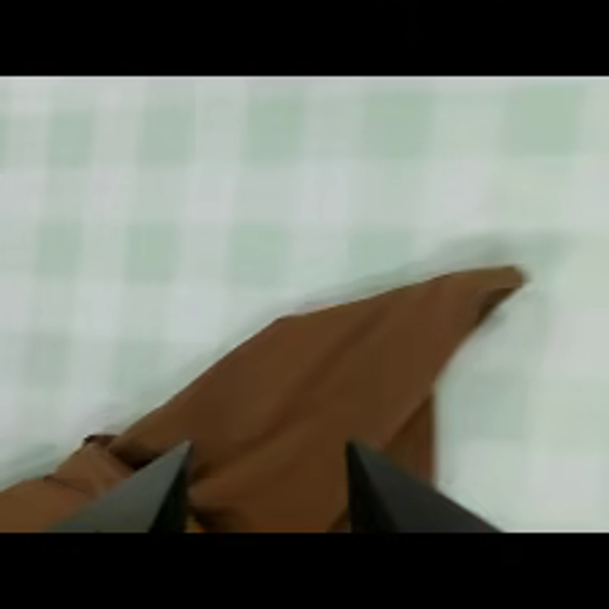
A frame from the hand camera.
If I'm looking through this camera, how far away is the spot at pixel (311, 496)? 37.3 centimetres
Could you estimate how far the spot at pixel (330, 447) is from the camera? 37.2 centimetres
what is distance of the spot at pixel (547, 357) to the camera 34.7 centimetres
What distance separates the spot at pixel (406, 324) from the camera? 36.2 centimetres
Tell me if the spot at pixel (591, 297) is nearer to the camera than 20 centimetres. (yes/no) No
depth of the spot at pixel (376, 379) 36.7 centimetres
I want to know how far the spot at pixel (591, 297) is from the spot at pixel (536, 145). 9.0 centimetres
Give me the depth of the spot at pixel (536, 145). 34.8 centimetres
